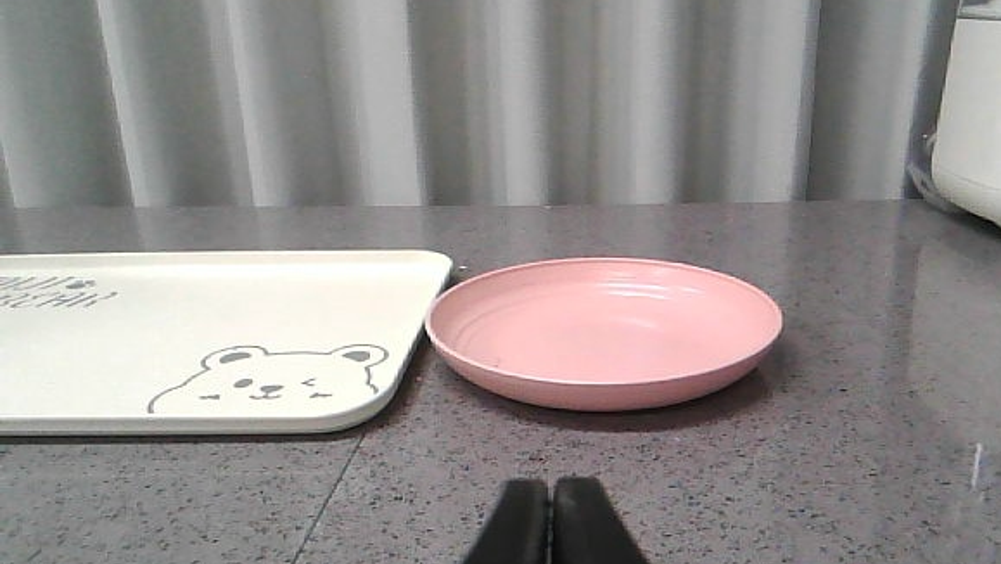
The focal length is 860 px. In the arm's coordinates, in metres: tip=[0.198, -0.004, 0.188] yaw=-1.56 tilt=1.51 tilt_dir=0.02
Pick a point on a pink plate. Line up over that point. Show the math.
Pink plate: at (605, 334)
Where the gripper would land: below the picture
Offset right in the picture ≈ 0.029 m
Offset up in the picture ≈ 0.357 m
Picture right, in the arm's axes = (cos(yaw), sin(yaw)) = (cos(-1.56), sin(-1.56)) = (0.011, -1.000)
Picture up, in the arm's axes = (-sin(yaw), cos(yaw)) = (1.000, 0.011)
Move = offset right × picture right + offset up × picture up = 0.029 × (0.011, -1.000) + 0.357 × (1.000, 0.011) = (0.357, -0.025) m
Goal = tip + move = (0.198, -0.004) + (0.357, -0.025) = (0.555, -0.029) m
Length of the move = √(0.357² + (-0.025)²) = 0.358 m
Lined up before the move (within 0.02 m)? 0.358 ≥ 0.02, so no
